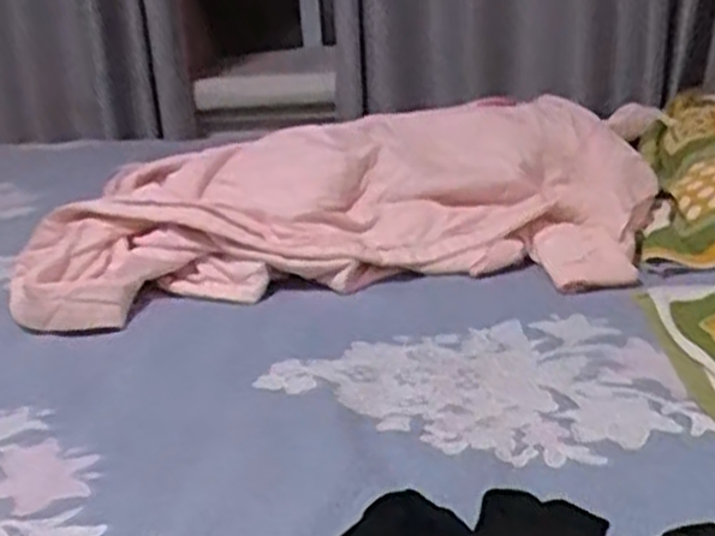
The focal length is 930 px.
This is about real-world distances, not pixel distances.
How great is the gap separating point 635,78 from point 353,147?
1237mm

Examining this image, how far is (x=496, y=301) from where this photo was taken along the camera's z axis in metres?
1.106

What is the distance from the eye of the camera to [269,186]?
4.165 ft

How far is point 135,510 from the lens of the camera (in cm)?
77.1

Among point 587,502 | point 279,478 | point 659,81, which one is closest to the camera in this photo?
point 587,502

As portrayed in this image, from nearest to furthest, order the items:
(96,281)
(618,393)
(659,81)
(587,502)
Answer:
(587,502) < (618,393) < (96,281) < (659,81)

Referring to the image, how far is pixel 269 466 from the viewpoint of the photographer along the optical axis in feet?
2.677

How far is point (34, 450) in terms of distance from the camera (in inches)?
33.71

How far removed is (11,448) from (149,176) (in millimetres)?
552

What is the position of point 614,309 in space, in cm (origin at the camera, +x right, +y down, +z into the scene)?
(29.1, 4.7, 105.4)

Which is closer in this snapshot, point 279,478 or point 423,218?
point 279,478

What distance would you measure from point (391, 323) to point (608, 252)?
0.979 ft

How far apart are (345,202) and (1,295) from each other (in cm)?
46.4

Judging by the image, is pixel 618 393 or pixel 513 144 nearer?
pixel 618 393

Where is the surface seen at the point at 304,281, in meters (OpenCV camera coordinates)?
(-0.067, 0.018, 1.183)

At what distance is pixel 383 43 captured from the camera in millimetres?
2517

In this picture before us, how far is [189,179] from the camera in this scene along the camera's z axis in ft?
4.305

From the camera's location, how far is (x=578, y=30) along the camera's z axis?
230.3cm

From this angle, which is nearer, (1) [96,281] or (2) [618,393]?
(2) [618,393]

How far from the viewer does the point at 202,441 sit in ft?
2.861

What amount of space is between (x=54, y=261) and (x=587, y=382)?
66.0 centimetres

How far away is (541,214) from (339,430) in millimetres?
493

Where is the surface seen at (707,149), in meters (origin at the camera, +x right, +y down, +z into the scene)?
(0.476, -0.161, 1.268)
